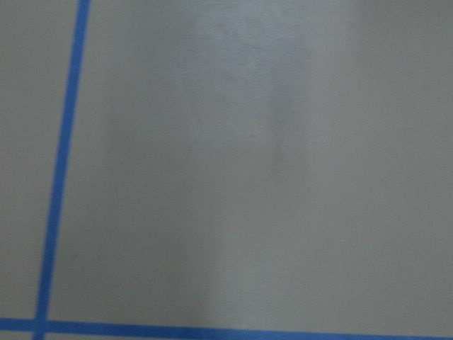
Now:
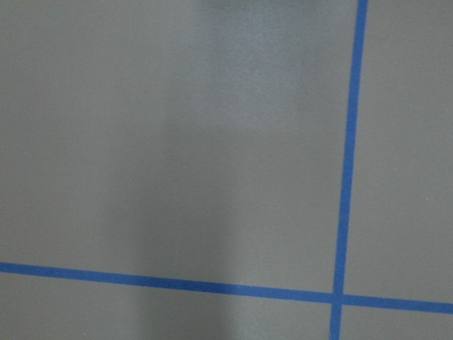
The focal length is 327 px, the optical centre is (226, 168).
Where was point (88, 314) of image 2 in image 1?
out of view
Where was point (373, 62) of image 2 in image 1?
out of view
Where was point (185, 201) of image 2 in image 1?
[407, 249]
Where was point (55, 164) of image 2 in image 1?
[253, 204]
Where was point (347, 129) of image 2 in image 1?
out of view
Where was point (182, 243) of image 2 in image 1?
[403, 298]
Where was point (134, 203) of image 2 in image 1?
[347, 252]
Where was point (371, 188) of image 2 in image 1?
out of view
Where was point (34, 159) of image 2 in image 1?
[226, 197]
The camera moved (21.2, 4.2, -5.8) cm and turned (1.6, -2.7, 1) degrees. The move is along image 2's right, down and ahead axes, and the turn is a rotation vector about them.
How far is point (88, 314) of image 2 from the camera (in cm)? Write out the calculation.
In image 1: out of view, so can't triangulate
Depth by eye ≈ 32.8 cm
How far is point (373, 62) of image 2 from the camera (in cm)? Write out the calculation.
In image 1: out of view, so can't triangulate
Depth by eye ≈ 32.8 cm
